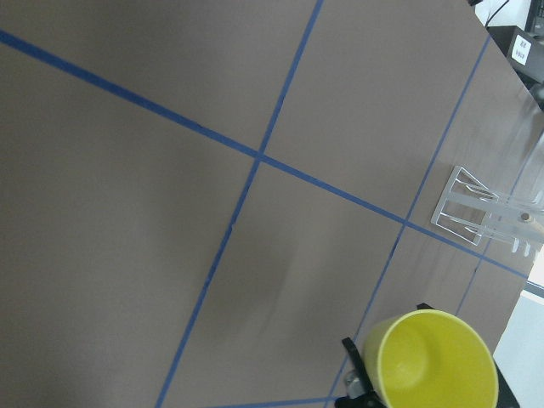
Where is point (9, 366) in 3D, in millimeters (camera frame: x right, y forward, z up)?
(-289, 432, -176)

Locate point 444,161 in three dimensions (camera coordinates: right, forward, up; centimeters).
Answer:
(35.2, 81.1, 9.1)

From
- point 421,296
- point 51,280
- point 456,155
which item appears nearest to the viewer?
point 51,280

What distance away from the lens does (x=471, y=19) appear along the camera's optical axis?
0.720 metres

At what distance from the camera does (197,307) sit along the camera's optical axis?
557mm

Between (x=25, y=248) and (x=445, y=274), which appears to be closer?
(x=25, y=248)

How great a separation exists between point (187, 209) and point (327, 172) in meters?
0.239

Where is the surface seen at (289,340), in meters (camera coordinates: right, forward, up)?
(0.030, 0.693, -0.235)

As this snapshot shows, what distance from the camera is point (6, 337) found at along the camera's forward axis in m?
0.421

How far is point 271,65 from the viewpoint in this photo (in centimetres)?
51.1

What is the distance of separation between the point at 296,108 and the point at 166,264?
0.905 feet

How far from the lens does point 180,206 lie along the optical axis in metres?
0.496

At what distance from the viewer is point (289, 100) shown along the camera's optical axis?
54.3cm

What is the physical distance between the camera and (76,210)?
1.398ft

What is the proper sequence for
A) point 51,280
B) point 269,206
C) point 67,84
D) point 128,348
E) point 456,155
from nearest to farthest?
point 67,84 → point 51,280 → point 128,348 → point 269,206 → point 456,155

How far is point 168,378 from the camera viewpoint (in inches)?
22.15

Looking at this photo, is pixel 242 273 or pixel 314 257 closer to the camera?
pixel 242 273

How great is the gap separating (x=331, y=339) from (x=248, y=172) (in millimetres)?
404

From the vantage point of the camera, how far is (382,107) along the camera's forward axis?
2.148 ft

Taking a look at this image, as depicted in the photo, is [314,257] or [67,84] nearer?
[67,84]

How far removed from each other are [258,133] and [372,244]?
0.348 m

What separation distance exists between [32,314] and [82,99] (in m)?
0.238

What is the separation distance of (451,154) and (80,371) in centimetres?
75.8
